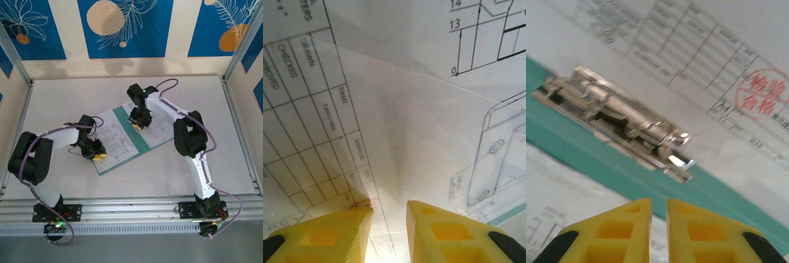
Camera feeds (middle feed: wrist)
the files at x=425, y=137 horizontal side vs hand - right
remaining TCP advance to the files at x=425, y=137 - 2 cm
